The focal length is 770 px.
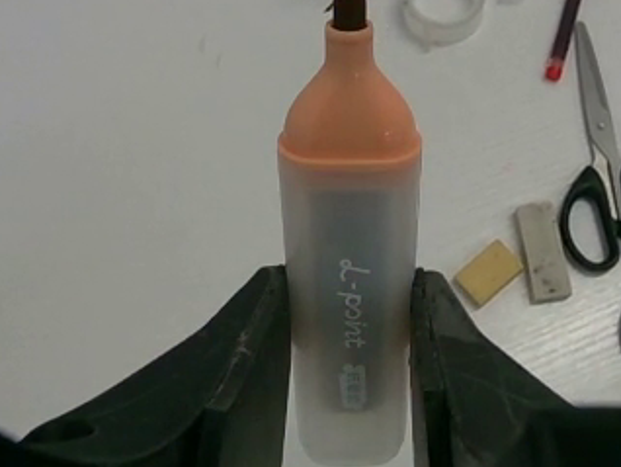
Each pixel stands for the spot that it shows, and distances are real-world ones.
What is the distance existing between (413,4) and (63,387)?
30.0cm

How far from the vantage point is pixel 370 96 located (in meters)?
0.117

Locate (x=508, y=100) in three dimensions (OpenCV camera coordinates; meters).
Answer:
(0.118, -0.079, 0.443)

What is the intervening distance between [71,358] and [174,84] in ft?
0.569

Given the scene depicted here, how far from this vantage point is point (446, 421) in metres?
0.077

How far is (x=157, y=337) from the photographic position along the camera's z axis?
0.438 metres

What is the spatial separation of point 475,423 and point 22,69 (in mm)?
487

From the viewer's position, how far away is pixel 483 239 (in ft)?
1.387

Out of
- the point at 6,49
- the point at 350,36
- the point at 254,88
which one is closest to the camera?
the point at 350,36

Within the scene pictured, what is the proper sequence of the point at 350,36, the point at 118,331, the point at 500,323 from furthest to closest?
the point at 118,331 > the point at 500,323 > the point at 350,36

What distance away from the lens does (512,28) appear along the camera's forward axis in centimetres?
45.5

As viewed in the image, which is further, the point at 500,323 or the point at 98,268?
the point at 98,268

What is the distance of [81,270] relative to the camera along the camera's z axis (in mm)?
456

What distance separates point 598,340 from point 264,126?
8.97 inches

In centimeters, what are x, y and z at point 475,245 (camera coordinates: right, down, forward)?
(9.3, 0.6, 42.2)

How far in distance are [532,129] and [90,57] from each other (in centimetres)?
28.1

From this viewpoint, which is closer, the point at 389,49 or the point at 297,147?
the point at 297,147

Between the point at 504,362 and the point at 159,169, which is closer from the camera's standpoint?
the point at 504,362

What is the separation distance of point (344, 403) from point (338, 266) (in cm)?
3.3

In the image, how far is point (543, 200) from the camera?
0.423 metres

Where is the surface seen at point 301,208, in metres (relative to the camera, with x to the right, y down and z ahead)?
(-0.001, -0.004, 0.128)

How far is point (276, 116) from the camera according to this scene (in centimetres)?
46.4

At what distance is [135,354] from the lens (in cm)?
43.7
